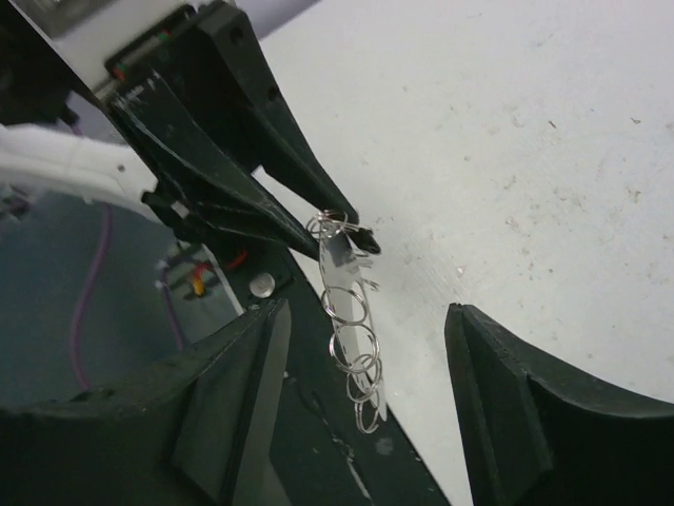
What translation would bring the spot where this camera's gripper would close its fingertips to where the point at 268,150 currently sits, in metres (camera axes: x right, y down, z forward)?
(-0.047, -0.074, 0.105)

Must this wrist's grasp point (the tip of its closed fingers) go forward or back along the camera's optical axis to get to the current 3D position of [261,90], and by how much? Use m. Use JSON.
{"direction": "forward", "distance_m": 0.079}

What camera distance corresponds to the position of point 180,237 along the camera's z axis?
0.503m

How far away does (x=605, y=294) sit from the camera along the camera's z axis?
0.448m

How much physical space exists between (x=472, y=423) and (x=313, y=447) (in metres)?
0.399

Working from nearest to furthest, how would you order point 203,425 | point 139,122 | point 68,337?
point 203,425 < point 139,122 < point 68,337

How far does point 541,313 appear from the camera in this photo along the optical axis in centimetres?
45.9

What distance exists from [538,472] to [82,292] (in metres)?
0.664

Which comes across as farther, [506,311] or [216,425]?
[506,311]

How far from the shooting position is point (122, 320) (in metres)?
0.591

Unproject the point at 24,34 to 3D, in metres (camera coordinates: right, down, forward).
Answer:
(-0.173, -0.122, 0.267)

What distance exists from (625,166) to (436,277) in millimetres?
248

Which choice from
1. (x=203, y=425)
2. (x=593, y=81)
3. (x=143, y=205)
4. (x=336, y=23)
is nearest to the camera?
(x=203, y=425)

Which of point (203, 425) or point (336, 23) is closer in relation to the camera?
point (203, 425)

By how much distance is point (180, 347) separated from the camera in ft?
1.813

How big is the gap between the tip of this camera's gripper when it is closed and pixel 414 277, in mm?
370

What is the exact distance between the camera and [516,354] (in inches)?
3.69

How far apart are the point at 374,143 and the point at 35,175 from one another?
1.208ft

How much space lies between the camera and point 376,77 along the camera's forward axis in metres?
0.622

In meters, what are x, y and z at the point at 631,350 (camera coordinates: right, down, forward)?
(0.289, 0.096, 0.424)

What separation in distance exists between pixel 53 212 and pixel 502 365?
0.747 metres

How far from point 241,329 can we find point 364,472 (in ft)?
1.293

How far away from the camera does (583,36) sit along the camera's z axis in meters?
0.560

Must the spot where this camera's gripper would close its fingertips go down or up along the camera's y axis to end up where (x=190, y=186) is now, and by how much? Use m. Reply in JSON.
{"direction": "up", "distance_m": 0.053}

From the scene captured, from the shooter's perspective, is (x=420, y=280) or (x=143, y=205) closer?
(x=143, y=205)

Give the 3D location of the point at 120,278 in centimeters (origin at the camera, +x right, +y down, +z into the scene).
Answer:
(-27.8, 3.3, 61.4)

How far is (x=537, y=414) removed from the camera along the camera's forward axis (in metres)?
0.068
